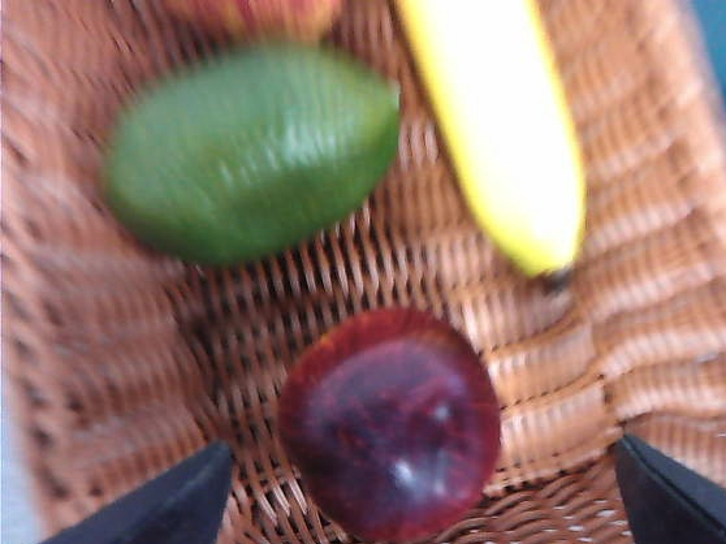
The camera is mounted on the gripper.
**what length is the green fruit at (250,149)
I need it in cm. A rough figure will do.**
close to 9 cm

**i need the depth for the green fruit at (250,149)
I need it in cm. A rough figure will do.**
16 cm from the camera.

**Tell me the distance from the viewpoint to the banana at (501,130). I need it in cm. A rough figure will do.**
Looks like 18 cm.

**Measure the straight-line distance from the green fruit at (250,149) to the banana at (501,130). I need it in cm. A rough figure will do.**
My estimate is 7 cm.

